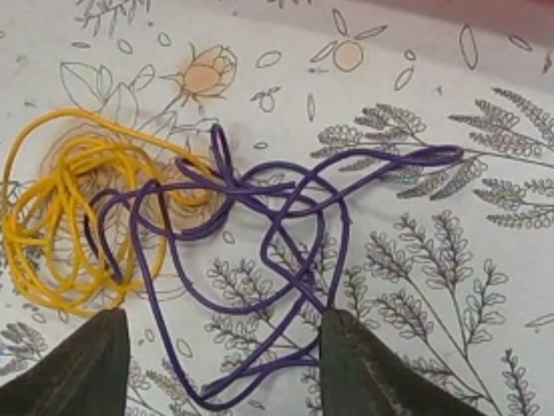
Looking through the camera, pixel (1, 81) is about 288 mm away.
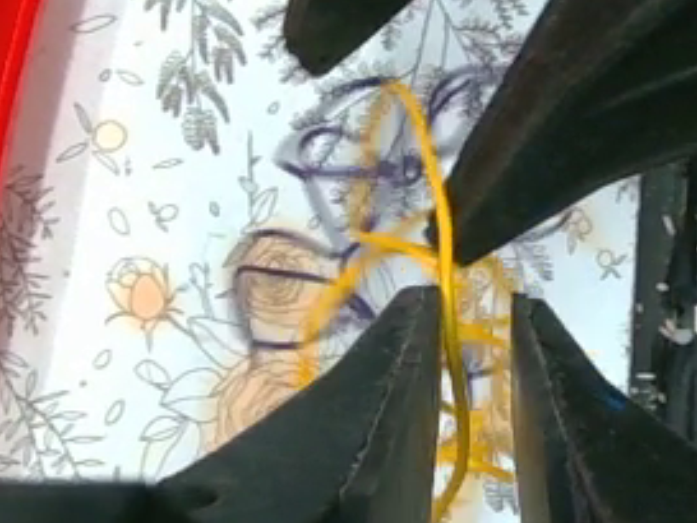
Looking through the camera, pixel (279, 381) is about 304 mm away.
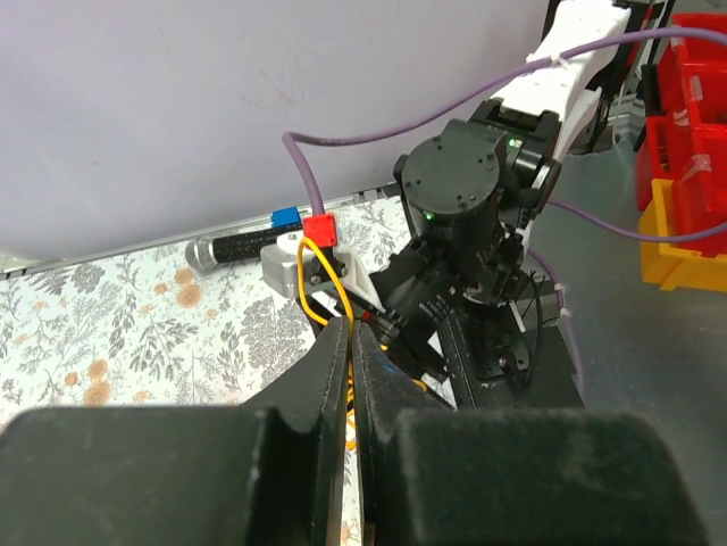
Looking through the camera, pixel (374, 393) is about 86 mm away.
